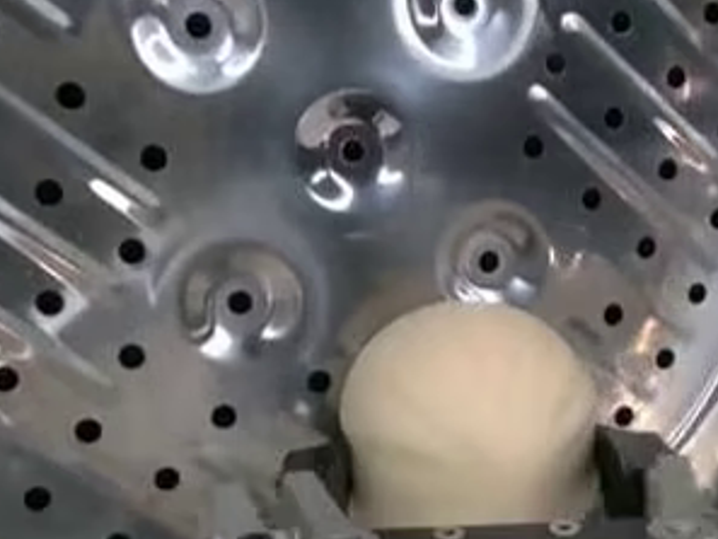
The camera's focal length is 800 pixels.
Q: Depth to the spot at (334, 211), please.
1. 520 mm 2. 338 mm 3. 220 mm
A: 3
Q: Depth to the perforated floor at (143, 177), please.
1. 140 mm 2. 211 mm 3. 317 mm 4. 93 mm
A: 2
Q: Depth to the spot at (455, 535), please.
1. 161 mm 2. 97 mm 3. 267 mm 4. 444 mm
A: 1
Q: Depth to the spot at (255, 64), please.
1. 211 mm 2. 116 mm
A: 1
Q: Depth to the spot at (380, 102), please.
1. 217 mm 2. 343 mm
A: 1
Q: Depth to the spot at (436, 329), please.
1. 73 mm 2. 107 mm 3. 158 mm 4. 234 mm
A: 4
